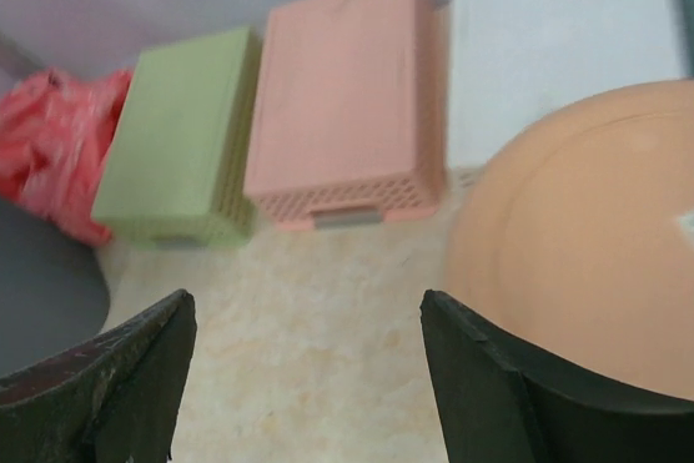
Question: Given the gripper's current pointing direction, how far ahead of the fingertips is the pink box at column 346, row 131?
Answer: 324 millimeters

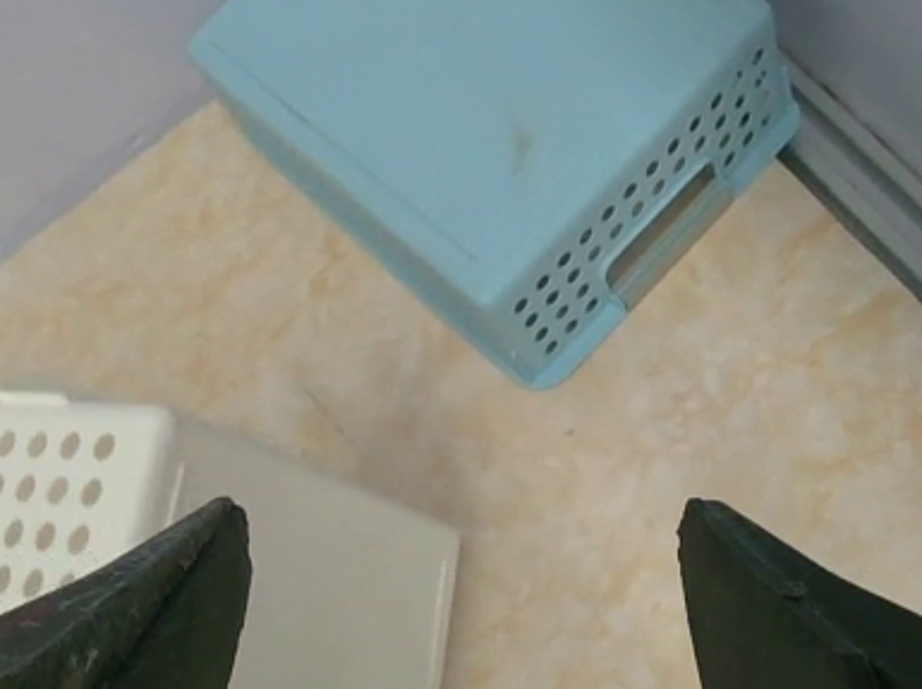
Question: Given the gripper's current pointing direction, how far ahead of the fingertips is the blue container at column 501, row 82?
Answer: 321 millimeters

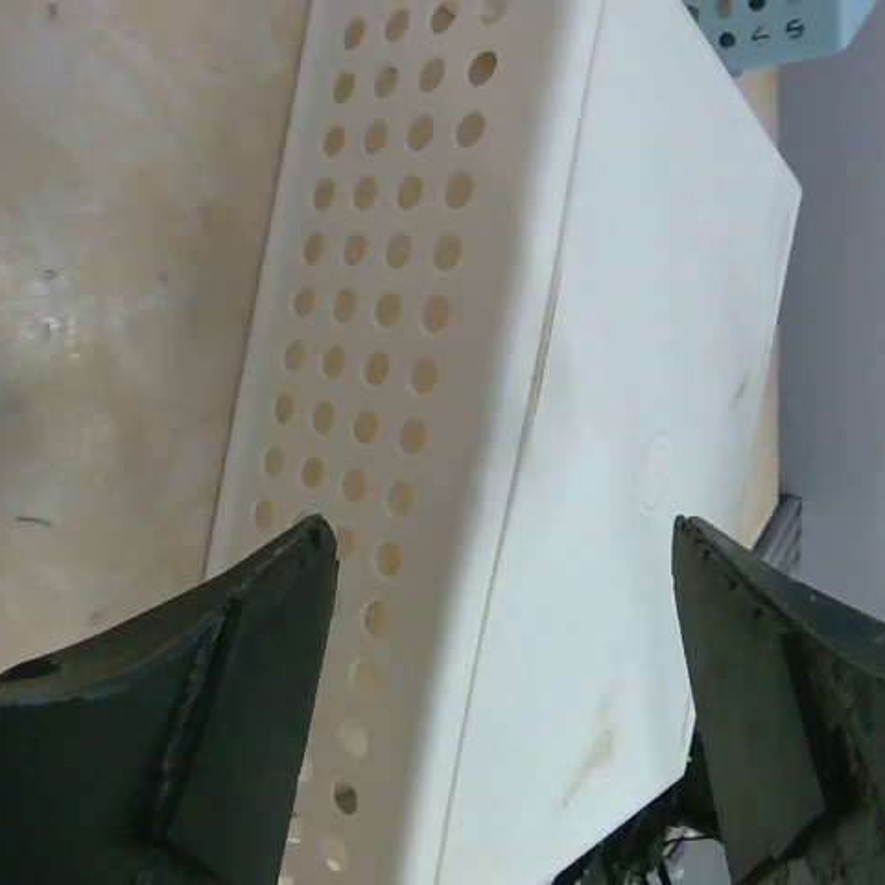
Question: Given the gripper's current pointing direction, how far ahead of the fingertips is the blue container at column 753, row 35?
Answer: 286 millimeters

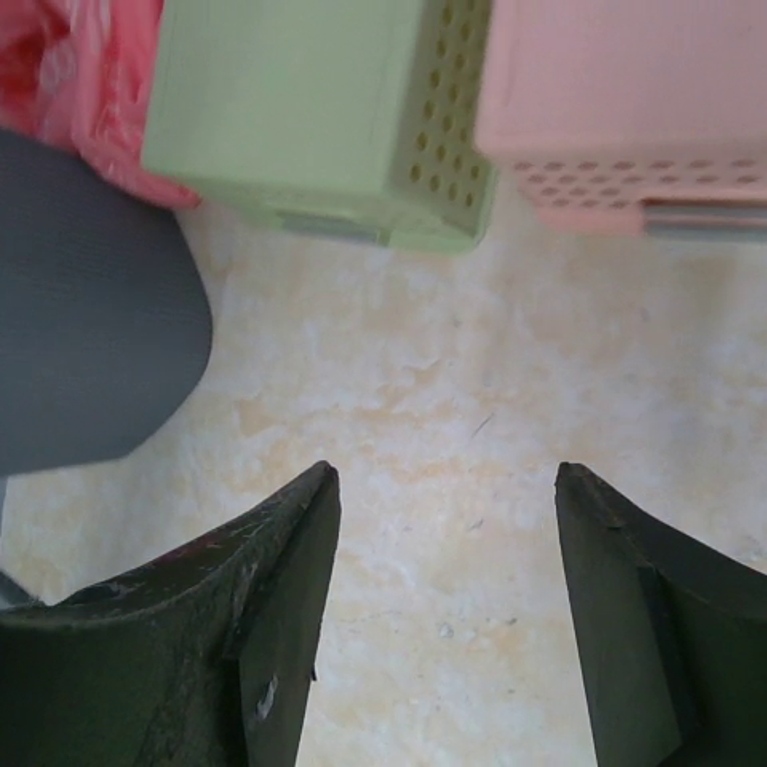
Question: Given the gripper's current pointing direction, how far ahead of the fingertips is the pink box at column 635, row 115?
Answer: 138 millimeters

